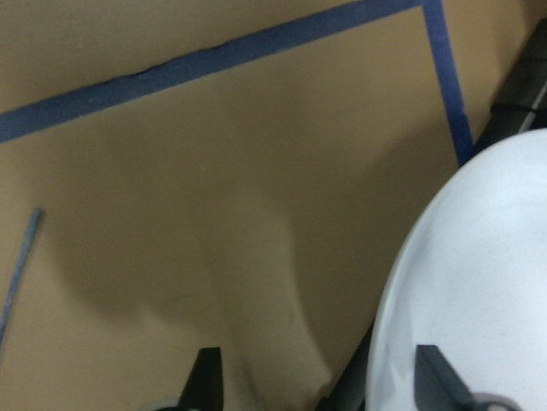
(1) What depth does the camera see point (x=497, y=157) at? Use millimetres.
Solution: approximately 161 millimetres
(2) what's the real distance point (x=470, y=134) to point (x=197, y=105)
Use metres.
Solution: approximately 0.126 metres
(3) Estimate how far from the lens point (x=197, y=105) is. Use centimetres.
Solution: approximately 17.6 centimetres
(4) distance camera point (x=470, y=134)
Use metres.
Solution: approximately 0.201 metres
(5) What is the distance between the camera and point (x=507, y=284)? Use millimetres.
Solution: approximately 187 millimetres
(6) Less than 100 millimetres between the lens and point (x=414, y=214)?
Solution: no
